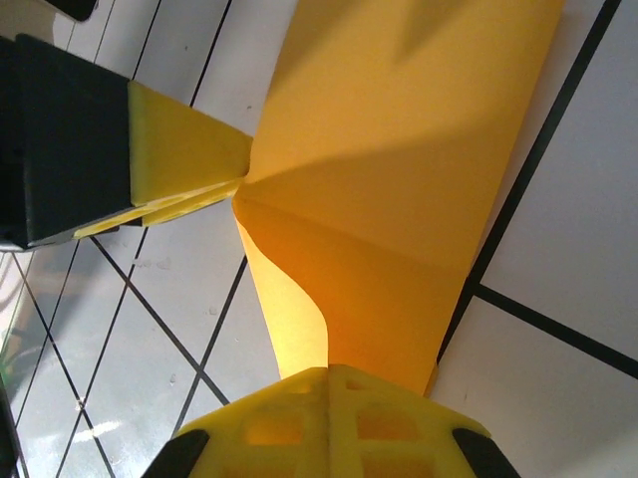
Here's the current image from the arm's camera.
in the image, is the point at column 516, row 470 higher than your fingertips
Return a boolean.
False.

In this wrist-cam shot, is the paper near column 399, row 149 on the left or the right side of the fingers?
It's right for the paper near column 399, row 149.

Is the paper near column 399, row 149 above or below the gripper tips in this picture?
In the picture, the paper near column 399, row 149 is above the gripper tips.

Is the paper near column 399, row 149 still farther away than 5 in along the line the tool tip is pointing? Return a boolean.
False

